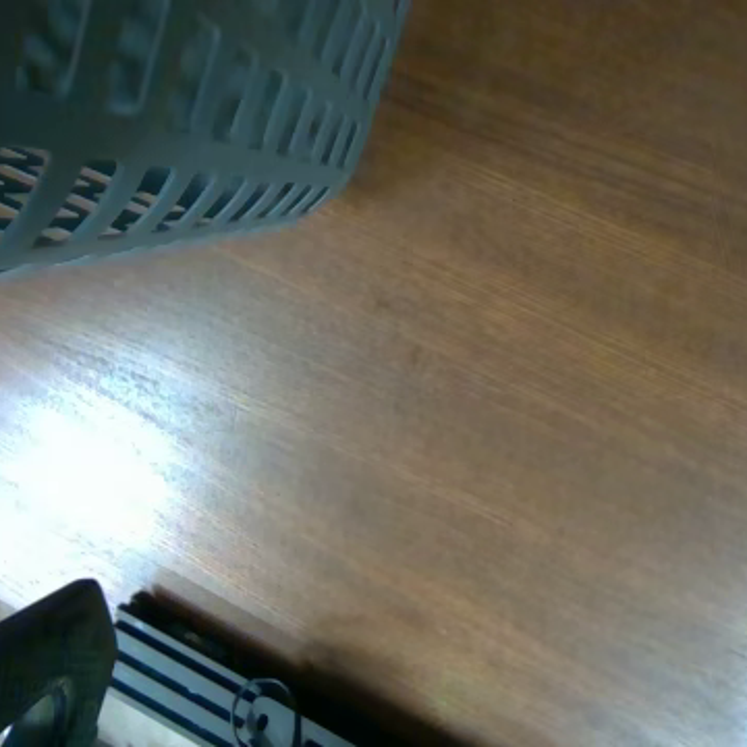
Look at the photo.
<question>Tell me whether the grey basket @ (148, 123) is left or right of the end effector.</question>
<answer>left</answer>
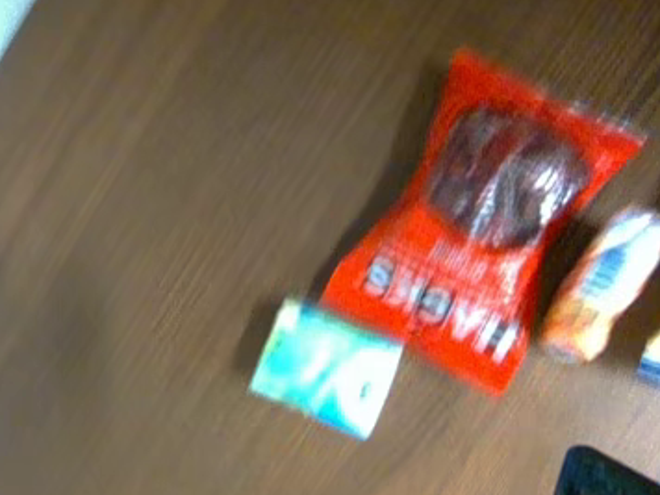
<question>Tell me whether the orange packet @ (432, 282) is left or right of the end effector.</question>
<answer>right</answer>
